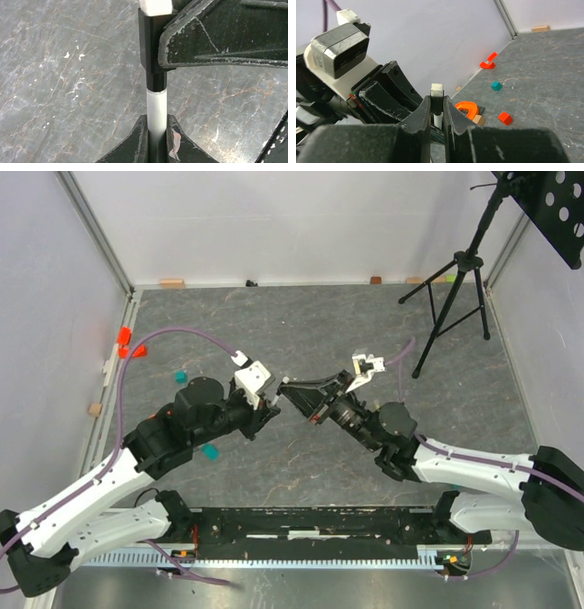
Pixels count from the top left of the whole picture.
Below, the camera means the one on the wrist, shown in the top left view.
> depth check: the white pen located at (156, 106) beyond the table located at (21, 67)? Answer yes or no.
No
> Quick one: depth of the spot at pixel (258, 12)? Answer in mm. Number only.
88
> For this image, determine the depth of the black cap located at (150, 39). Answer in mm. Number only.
88
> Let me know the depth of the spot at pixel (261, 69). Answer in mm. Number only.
410
